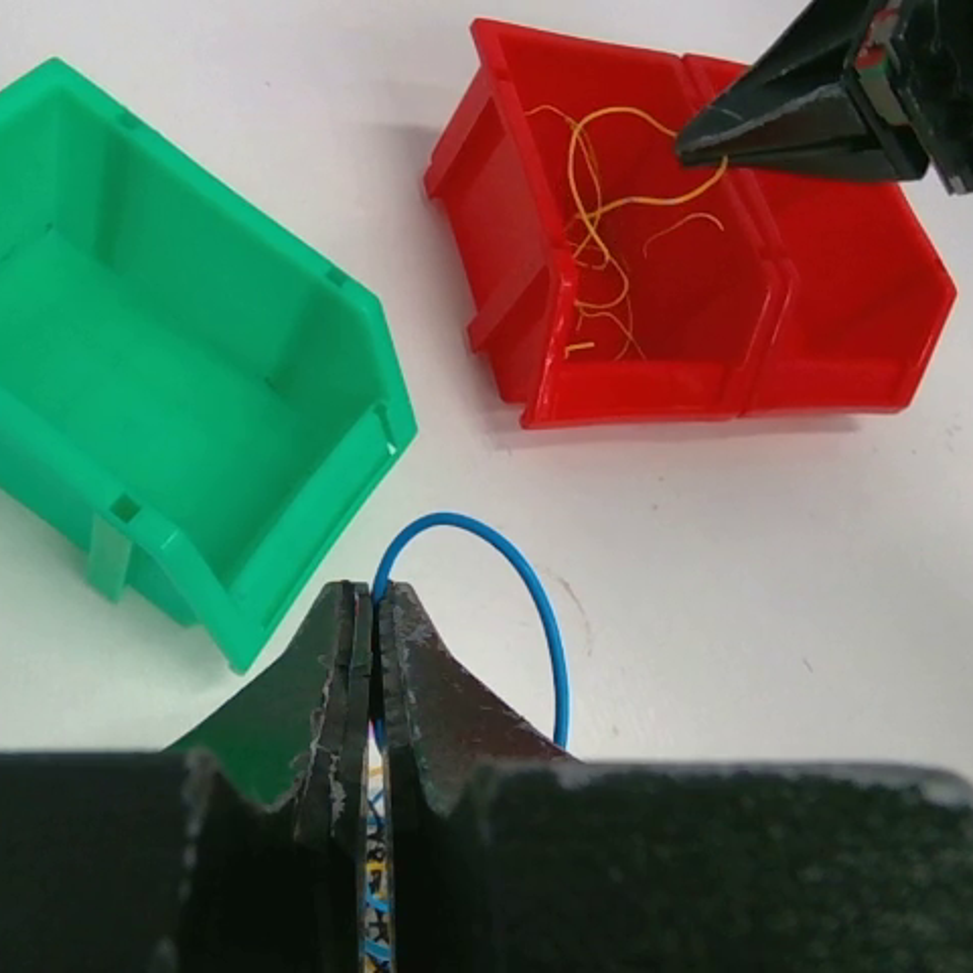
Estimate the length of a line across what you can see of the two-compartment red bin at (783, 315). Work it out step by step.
Real span: about 26.4 cm
Opposite edges: (446, 213), (952, 301)
Span in the image = sqrt((952 - 446)^2 + (301 - 213)^2) = 514 px
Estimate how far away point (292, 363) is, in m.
0.344
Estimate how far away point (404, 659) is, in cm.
10.4
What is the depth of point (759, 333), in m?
0.403
